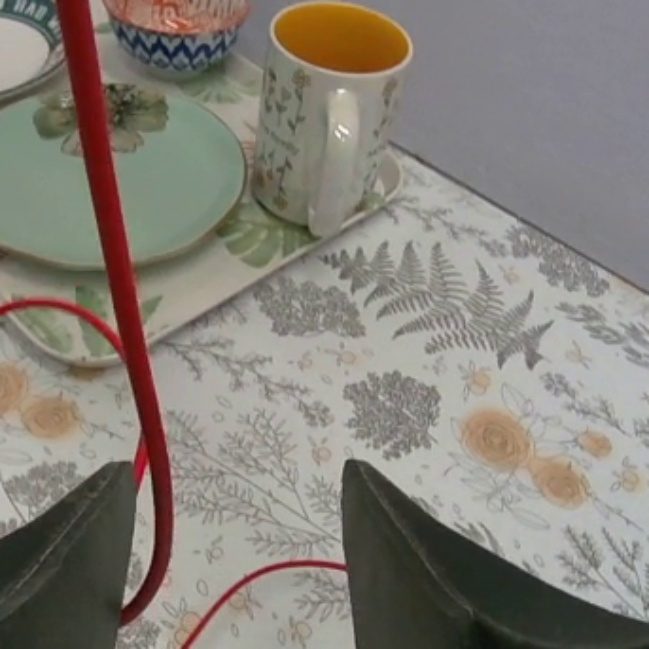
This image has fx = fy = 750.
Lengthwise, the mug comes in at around 14 centimetres.
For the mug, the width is 8 centimetres.
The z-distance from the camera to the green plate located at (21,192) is 50 centimetres.
